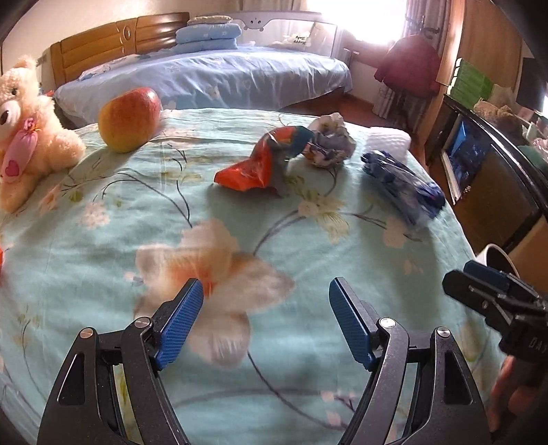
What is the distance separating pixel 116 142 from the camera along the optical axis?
0.639ft

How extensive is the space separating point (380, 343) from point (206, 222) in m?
0.142

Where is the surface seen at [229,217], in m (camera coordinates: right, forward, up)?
(-0.035, 0.166, 0.004)

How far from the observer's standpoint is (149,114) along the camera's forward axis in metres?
0.202

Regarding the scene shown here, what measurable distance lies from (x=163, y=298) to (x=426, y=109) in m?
2.578

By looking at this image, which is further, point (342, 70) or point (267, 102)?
point (342, 70)

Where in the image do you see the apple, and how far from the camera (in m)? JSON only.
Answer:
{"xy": [130, 118], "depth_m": 0.184}

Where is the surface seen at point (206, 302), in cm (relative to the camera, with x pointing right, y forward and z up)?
(-4.2, 12.0, -4.9)

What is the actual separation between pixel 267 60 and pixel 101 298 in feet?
2.851

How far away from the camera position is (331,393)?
0.090m

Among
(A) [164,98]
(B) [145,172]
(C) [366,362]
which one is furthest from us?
(A) [164,98]

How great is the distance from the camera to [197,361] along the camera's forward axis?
3.76 inches

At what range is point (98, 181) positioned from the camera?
0.177m

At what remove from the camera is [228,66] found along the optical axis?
0.509 metres

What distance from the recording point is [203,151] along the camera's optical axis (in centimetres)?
22.2

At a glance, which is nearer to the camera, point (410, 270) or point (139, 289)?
point (139, 289)

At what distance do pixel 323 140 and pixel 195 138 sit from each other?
154 mm

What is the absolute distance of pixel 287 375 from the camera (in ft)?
0.318
